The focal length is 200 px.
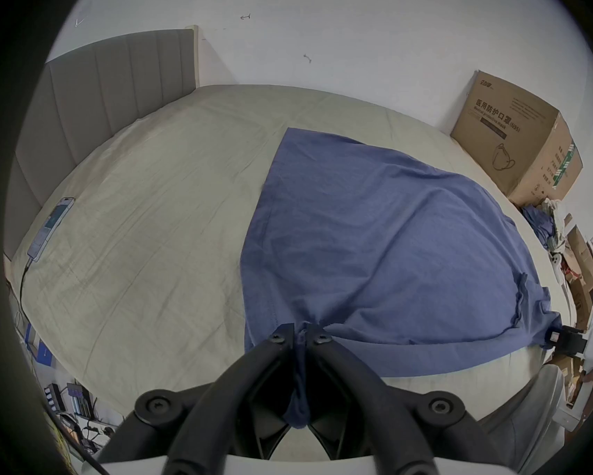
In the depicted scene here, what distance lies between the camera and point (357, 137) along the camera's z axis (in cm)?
43.9

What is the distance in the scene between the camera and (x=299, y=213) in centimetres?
24.1

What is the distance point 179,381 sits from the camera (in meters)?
0.112

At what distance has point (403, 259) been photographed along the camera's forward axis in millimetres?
215

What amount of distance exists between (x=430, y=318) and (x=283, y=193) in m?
0.235

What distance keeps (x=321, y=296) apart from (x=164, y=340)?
0.147 metres

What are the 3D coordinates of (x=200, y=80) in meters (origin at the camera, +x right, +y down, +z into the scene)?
(-0.542, -0.880, 0.790)

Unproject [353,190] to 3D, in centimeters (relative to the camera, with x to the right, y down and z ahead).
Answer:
(8.6, -7.2, 28.6)

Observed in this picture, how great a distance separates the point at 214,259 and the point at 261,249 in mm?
50

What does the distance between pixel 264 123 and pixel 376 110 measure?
612 millimetres

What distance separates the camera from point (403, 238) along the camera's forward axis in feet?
0.778

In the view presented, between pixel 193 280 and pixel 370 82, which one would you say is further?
pixel 370 82

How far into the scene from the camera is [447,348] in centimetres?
13.6

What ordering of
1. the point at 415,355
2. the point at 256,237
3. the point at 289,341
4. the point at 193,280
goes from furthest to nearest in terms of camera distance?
the point at 256,237 → the point at 193,280 → the point at 415,355 → the point at 289,341

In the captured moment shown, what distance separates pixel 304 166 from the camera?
0.308m

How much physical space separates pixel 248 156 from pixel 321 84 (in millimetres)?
846

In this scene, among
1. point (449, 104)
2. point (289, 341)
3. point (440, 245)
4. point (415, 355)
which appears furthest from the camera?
point (449, 104)

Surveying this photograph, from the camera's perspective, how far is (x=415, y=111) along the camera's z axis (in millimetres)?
836

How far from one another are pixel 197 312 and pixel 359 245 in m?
0.183

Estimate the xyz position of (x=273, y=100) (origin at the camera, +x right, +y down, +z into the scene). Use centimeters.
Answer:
(-8.4, -48.3, 58.3)

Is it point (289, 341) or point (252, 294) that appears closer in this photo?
point (289, 341)

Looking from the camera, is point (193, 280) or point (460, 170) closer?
point (193, 280)

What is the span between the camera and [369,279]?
0.630ft
